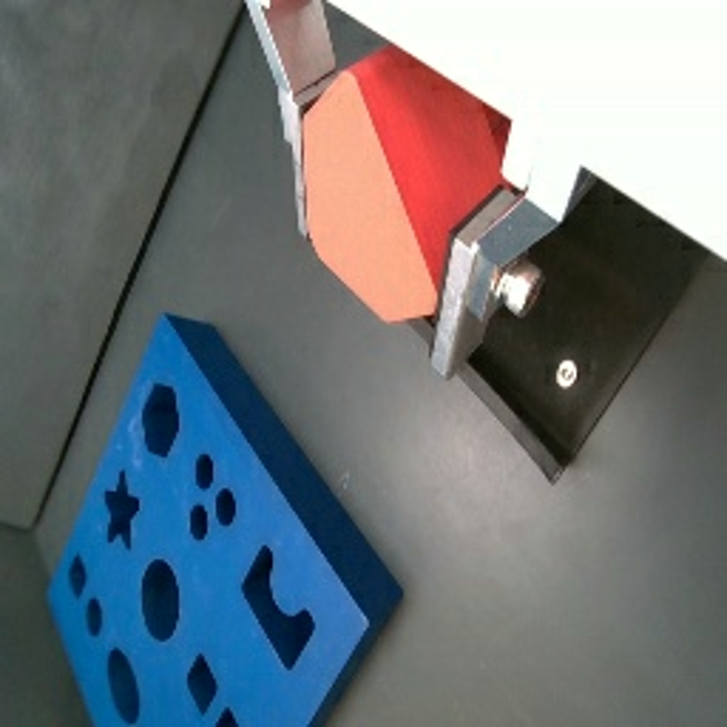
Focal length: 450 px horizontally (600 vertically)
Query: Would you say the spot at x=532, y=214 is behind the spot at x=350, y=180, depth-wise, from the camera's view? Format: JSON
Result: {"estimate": false}
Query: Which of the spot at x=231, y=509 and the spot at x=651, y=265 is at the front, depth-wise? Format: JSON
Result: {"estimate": "spot at x=651, y=265"}
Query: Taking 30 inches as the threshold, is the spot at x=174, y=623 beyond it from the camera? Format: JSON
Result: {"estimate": false}
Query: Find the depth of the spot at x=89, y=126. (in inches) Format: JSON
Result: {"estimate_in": 15.1}
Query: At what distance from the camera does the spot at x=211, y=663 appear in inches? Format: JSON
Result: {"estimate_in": 11.5}
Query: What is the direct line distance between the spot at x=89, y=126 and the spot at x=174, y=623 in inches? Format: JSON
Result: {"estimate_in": 12.7}
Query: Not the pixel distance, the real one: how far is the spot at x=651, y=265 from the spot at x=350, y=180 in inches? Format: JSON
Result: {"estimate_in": 6.6}
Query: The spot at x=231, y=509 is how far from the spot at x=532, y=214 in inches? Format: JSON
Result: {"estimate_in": 10.6}
